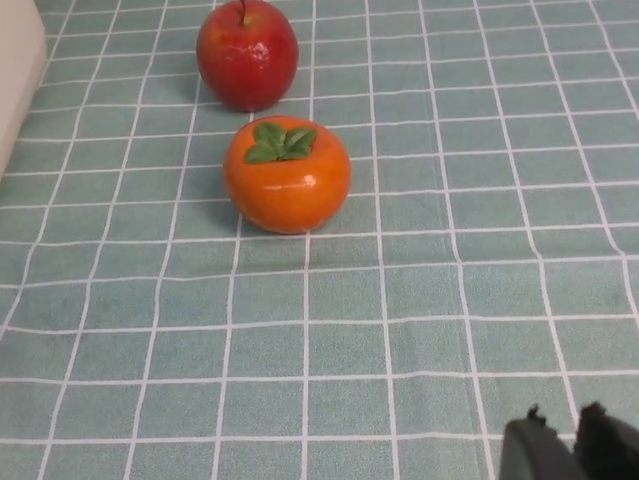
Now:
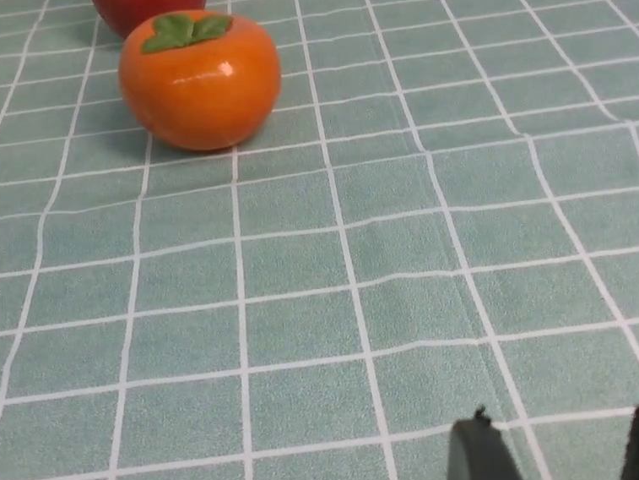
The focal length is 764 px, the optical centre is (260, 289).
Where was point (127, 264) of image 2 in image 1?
[222, 332]
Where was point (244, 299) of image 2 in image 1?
[308, 376]
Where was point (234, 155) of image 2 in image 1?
[307, 238]
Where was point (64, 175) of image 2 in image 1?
[173, 239]
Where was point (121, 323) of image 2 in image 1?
[217, 385]
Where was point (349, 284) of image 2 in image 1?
[386, 374]
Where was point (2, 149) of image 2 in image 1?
[124, 206]
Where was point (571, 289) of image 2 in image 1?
[549, 401]
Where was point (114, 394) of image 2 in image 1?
[212, 444]
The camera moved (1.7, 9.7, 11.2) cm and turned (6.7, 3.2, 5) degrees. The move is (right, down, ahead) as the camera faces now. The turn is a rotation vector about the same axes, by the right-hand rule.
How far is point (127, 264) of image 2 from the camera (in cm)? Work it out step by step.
Same point in image 1: (222, 332)
Lens distortion: small
With the camera's turn undone = (222, 332) rotated by (-6.7, -3.2, -5) degrees = (186, 428)
Parallax in y = 428 - 264 = 164 px
Pixels from centre = 428 - 289 = 139 px
Depth = (focal length · move down - pixels from centre · move ahead) / parallax = (764 · 9.7 - 139 · 11.2) / 164 = (7410.8 - 1556.8) / 164 = 5854 / 164 = 35.7 cm
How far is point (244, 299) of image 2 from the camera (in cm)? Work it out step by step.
Same point in image 1: (308, 376)
Lens distortion: small
With the camera's turn undone = (308, 376) rotated by (-6.7, -3.2, -5) degrees = (277, 465)
Parallax in y = 465 - 299 = 166 px
Pixels from centre = 465 - 289 = 176 px
Depth = (focal length · move down - pixels from centre · move ahead) / parallax = (764 · 9.7 - 176 · 11.2) / 166 = (7410.8 - 1971.2) / 166 = 5439.6 / 166 = 32.8 cm
